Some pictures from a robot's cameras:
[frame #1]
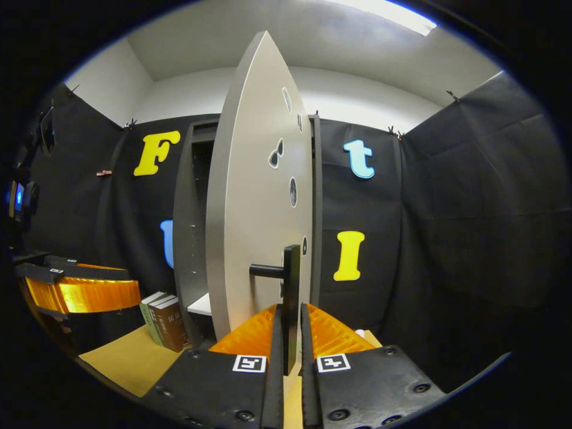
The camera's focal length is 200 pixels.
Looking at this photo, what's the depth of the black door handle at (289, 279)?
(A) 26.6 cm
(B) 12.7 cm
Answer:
(B) 12.7 cm
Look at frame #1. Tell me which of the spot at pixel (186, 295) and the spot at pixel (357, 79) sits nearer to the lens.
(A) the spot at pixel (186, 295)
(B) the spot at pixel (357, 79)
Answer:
(A) the spot at pixel (186, 295)
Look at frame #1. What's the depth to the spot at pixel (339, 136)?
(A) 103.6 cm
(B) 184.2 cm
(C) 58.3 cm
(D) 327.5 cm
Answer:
(A) 103.6 cm
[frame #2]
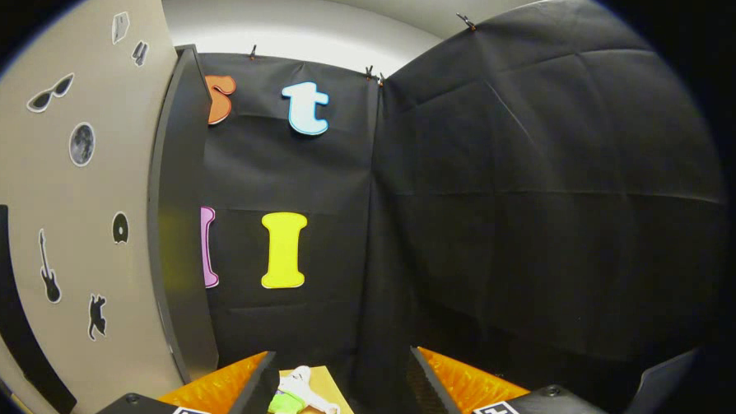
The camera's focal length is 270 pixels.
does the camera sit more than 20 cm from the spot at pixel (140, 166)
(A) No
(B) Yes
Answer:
(B) Yes
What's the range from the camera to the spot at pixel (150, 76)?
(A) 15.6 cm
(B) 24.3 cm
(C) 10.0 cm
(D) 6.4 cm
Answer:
(B) 24.3 cm
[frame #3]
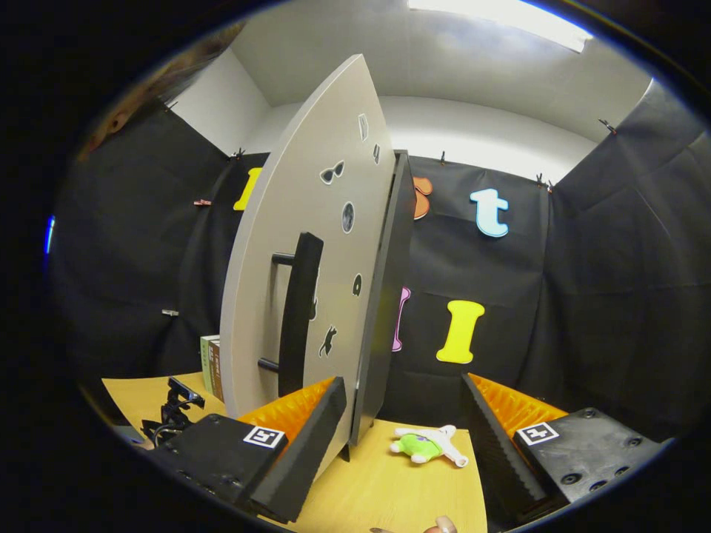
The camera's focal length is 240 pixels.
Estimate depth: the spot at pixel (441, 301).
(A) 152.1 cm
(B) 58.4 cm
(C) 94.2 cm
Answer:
(C) 94.2 cm
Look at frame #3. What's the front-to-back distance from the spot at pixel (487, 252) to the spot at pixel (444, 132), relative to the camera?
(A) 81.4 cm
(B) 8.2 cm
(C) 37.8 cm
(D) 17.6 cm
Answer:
(C) 37.8 cm
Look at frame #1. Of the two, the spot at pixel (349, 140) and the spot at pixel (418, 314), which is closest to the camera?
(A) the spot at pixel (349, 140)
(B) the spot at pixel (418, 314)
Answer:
(B) the spot at pixel (418, 314)
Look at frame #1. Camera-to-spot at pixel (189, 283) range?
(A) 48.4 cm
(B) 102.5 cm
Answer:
(A) 48.4 cm
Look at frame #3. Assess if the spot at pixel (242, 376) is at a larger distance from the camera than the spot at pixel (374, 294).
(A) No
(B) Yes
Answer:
(A) No
